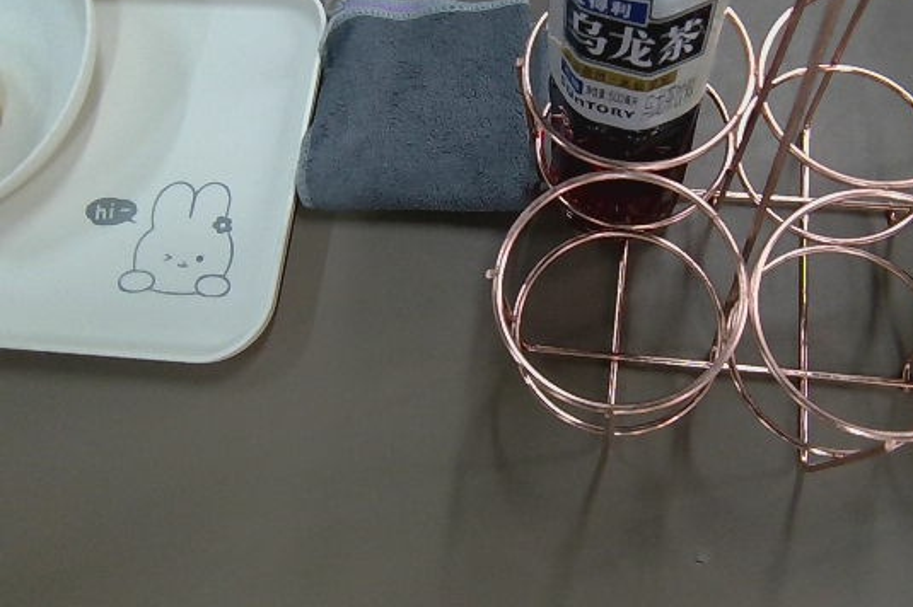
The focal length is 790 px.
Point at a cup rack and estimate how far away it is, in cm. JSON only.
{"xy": [840, 219], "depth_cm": 39.1}
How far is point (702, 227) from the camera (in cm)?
39.4
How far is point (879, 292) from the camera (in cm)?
38.0
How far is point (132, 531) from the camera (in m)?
0.368
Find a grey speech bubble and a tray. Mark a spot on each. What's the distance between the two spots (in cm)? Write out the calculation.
Grey speech bubble: at (108, 210), depth: about 41.8 cm
Tray: at (145, 241), depth: about 41.1 cm
Gap in the image plane: about 2.9 cm
Depth gap = 41.8 - 41.1 = 0.7 cm
Straight-line distance = sqrt(gap in the image plane^2 + depth gap^2) = sqrt(2.9^2 + 0.7^2) = 3.0 cm
